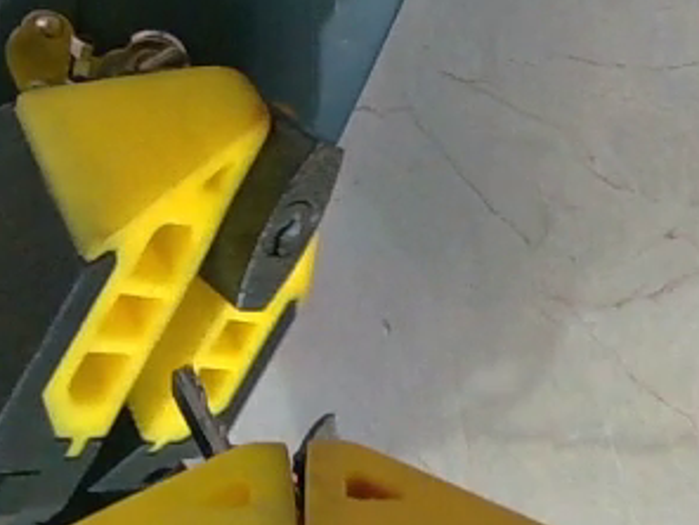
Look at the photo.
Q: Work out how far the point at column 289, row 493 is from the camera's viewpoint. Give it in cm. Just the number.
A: 8.1
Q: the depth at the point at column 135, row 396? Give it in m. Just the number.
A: 0.165
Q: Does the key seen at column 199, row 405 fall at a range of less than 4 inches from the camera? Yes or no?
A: no
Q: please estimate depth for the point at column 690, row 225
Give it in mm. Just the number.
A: 175
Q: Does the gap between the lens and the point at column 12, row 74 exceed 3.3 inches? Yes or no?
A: yes
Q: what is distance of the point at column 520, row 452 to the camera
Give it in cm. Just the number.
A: 21.7
